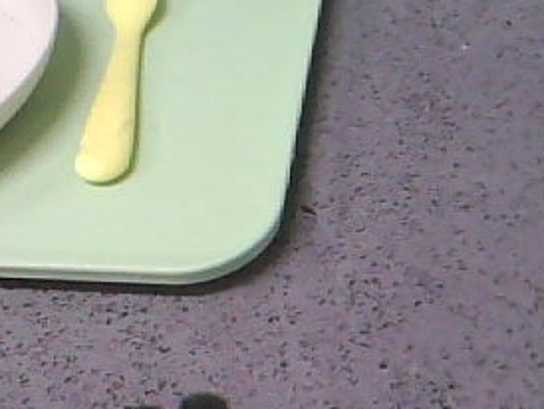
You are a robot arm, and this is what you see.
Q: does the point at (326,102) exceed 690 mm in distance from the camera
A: No
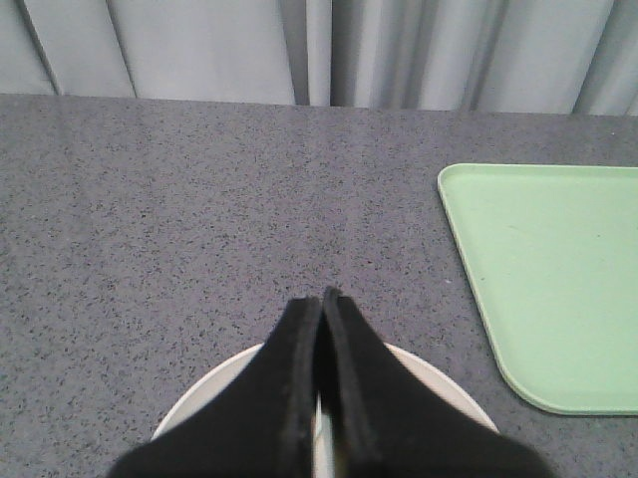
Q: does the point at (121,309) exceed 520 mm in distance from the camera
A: No
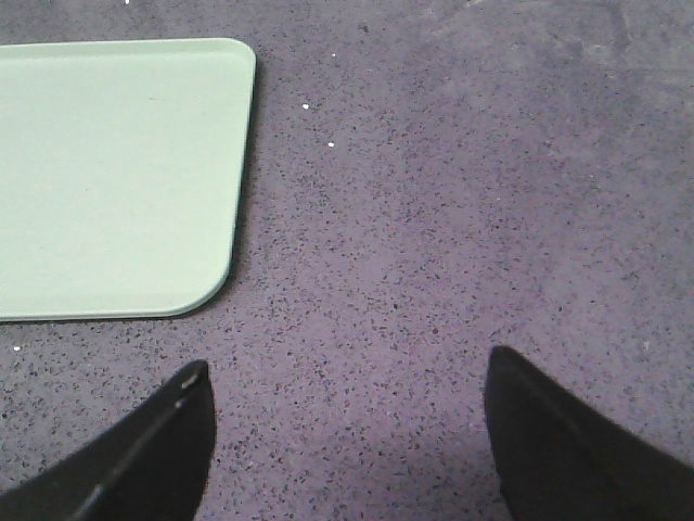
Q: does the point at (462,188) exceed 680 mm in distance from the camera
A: No
